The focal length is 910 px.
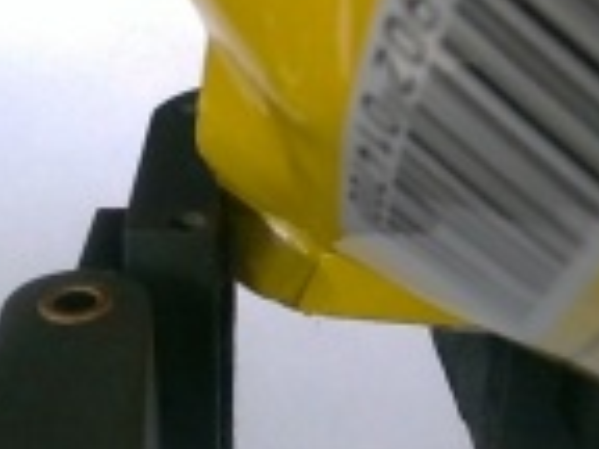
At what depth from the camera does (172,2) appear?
1.046ft

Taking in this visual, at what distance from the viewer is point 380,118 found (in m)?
0.080

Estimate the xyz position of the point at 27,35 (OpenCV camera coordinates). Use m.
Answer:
(-0.101, -0.070, 0.325)

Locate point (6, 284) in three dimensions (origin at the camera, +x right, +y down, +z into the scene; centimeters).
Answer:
(-8.7, 1.8, 26.8)

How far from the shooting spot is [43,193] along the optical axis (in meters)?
0.284

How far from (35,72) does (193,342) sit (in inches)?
10.02

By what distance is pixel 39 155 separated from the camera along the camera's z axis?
0.293 meters

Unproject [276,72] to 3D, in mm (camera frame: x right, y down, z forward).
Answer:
(-2, -15, 85)

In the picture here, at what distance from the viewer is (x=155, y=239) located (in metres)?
0.083

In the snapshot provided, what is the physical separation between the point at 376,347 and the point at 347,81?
15.9 centimetres

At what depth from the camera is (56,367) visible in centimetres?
6.6

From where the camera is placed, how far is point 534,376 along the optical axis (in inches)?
3.73

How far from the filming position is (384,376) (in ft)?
0.758

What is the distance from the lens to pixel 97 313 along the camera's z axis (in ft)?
0.236
